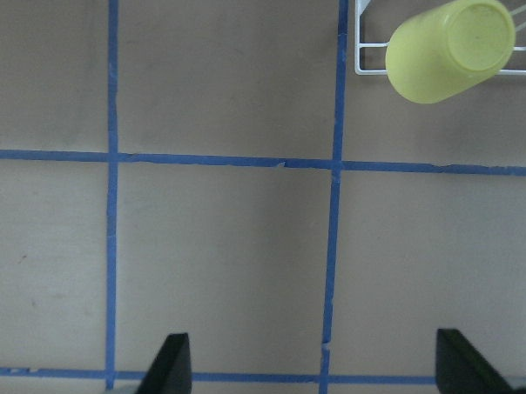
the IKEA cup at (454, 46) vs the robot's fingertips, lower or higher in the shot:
higher
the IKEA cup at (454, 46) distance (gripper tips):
21.9cm
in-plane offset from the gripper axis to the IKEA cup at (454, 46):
right by 10.4cm / up by 14.4cm
